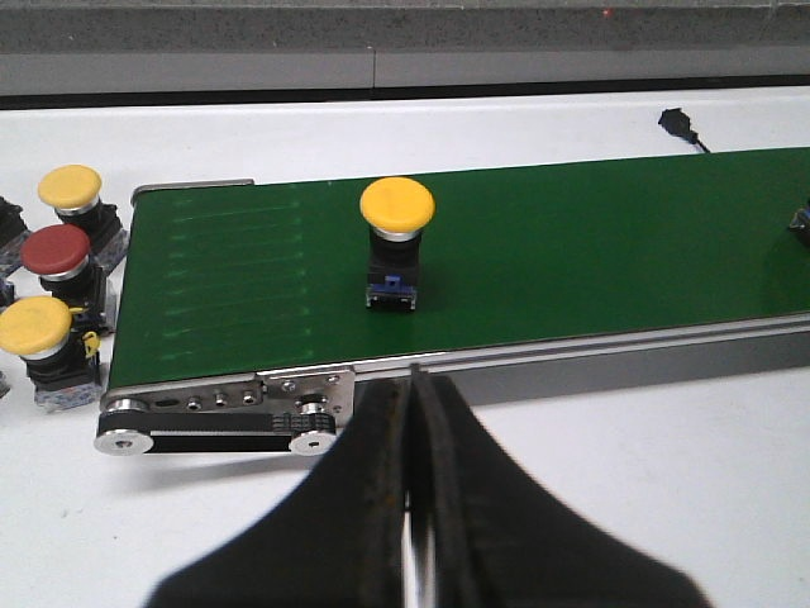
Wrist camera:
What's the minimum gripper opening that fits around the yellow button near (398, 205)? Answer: I'd estimate 3.8 centimeters.
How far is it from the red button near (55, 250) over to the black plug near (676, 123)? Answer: 54.7 centimeters
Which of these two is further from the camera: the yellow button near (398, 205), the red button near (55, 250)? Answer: It's the red button.
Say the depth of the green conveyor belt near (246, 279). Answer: 37.9 centimeters or so.
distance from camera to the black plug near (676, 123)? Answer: 61.4 centimeters, roughly.
